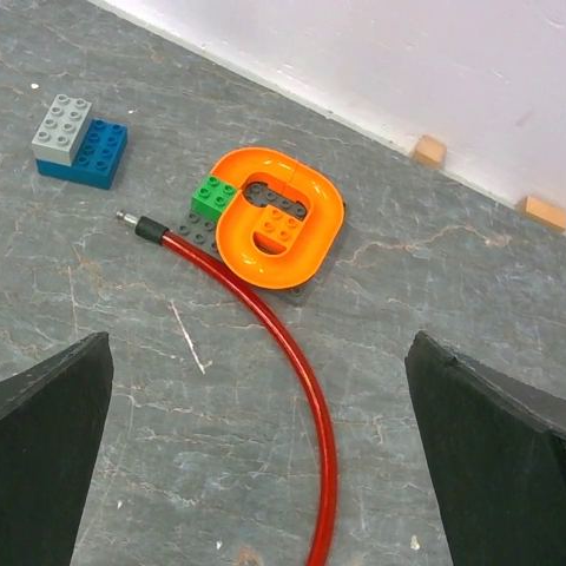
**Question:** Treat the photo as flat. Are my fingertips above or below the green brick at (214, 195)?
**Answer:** below

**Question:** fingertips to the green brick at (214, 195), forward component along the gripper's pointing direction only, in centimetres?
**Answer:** 26.4 cm

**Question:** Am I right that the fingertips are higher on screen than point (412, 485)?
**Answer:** yes

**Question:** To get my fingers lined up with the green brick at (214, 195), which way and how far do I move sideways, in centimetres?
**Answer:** 4.4 cm left

